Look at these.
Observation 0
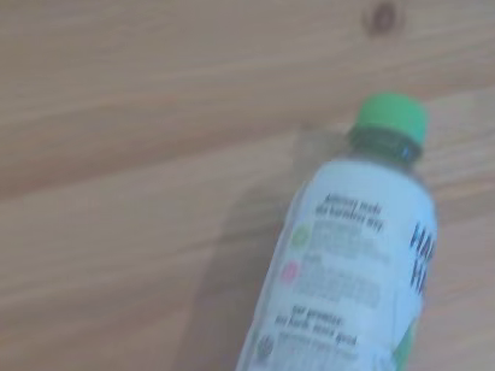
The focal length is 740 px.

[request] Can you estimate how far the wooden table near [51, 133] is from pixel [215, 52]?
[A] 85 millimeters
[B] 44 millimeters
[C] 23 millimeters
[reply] [A] 85 millimeters
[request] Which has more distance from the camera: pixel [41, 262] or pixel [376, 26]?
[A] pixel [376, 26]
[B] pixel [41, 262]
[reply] [A] pixel [376, 26]
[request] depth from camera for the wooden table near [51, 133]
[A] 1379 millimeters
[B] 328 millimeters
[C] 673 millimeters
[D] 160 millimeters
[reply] [B] 328 millimeters
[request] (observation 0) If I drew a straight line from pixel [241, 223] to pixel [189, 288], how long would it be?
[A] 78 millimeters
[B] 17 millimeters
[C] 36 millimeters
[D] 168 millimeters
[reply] [C] 36 millimeters
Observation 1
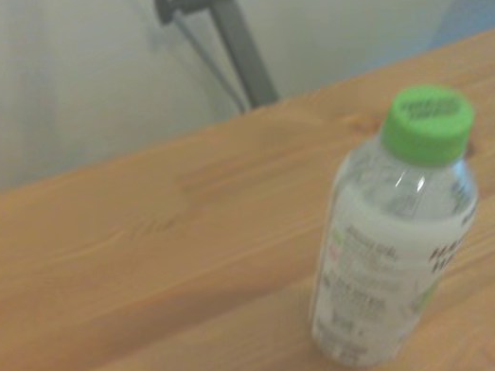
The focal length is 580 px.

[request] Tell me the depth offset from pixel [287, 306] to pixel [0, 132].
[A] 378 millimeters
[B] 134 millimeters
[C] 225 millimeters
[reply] [A] 378 millimeters
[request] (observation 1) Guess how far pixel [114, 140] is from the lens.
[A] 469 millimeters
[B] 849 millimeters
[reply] [B] 849 millimeters
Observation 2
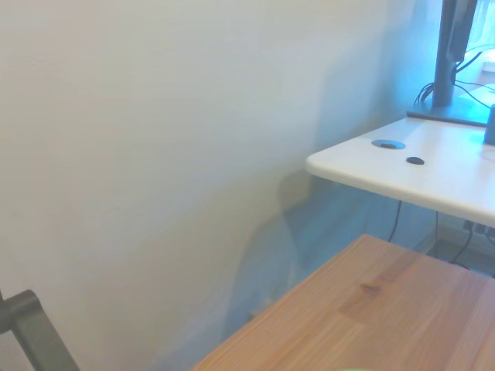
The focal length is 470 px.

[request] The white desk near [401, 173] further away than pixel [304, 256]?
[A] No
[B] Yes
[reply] [A] No
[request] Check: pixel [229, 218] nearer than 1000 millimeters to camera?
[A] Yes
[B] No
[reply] [A] Yes
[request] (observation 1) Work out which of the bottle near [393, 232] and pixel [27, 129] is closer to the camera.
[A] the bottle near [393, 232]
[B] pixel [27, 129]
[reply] [A] the bottle near [393, 232]
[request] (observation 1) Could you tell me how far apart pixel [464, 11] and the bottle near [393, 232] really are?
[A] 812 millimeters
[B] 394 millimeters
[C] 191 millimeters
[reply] [A] 812 millimeters
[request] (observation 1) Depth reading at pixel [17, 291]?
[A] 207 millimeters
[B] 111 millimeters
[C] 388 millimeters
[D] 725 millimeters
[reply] [C] 388 millimeters
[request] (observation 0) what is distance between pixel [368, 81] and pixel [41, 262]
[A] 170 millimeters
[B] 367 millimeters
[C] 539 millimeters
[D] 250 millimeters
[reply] [A] 170 millimeters
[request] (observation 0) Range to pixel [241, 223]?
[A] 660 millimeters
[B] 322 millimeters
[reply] [B] 322 millimeters
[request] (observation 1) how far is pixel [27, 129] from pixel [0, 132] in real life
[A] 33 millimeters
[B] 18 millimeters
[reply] [A] 33 millimeters
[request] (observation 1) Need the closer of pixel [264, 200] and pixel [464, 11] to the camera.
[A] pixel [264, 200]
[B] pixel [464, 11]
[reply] [A] pixel [264, 200]
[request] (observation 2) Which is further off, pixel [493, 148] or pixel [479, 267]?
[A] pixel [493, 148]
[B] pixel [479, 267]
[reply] [B] pixel [479, 267]
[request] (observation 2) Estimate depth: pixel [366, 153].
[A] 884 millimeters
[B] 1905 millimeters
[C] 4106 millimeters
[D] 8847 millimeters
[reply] [A] 884 millimeters
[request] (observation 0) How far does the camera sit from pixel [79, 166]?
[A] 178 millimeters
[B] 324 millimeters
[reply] [B] 324 millimeters
